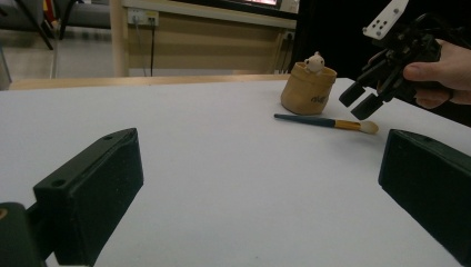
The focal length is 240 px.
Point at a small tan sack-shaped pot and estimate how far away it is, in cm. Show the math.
Position in the image: (307, 91)
Edge pixels: (288, 82), (328, 96)
Apparent span = sqrt((328 - 288)^2 + (96 - 82)^2) = 42 px
Actual span: about 7.4 cm
Distance from the camera = focal length * actual span / apparent span = 240 * 7.4 / 42 = 42.3 cm
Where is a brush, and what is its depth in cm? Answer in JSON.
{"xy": [367, 126], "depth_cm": 40.4}
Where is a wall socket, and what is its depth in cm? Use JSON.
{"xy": [142, 15], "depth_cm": 143.0}
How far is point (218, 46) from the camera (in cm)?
175.9
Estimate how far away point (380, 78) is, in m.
0.367
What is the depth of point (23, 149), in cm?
23.1
